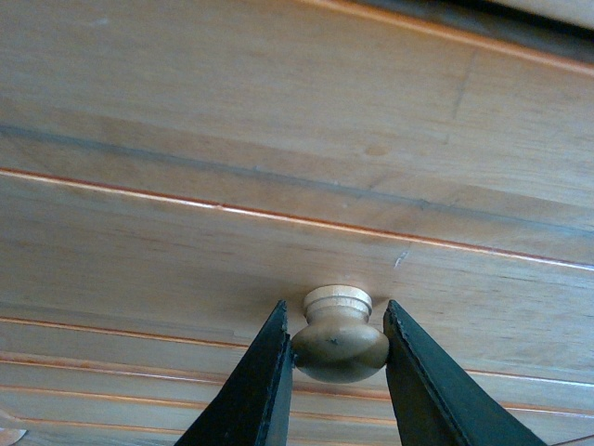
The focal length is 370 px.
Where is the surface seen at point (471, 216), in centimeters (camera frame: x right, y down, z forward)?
(3.5, -0.2, 7.3)

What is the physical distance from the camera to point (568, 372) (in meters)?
0.136

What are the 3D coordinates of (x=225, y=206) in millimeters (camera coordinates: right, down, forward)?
(-14, -4, 73)

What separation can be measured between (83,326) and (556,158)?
13.3cm

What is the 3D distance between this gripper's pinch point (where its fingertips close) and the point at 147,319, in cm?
5.5

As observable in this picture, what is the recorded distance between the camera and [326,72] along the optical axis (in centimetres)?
5.2

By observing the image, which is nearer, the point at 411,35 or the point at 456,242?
the point at 411,35

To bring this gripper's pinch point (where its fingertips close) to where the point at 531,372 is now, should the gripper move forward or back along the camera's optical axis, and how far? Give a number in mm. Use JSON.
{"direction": "forward", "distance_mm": 36}

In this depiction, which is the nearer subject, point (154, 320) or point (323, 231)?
point (323, 231)

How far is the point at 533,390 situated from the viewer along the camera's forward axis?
0.151m

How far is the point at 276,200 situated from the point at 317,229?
0.012m

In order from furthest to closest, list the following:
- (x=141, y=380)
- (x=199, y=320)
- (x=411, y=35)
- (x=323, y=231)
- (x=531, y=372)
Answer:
(x=141, y=380)
(x=531, y=372)
(x=199, y=320)
(x=323, y=231)
(x=411, y=35)

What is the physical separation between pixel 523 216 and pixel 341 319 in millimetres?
43

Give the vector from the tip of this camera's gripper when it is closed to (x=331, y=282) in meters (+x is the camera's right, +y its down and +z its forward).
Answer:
(0.001, -0.009, -0.008)

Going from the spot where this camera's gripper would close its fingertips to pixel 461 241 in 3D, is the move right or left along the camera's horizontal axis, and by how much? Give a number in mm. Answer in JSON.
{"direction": "right", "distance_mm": 27}

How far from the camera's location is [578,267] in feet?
0.281

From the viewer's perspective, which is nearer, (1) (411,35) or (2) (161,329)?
(1) (411,35)

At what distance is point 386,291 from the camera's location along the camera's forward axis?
0.095m

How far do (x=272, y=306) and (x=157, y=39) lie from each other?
0.072 m

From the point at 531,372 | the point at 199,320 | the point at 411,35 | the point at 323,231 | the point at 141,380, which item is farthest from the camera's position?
the point at 141,380

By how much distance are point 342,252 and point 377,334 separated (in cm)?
2.1

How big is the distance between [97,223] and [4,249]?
0.028 meters

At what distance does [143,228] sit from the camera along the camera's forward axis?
78mm

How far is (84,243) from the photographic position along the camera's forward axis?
82 mm

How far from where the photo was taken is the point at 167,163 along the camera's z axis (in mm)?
65

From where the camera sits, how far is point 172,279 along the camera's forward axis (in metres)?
0.093

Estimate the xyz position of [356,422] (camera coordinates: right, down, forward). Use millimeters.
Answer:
(31, 103, 195)
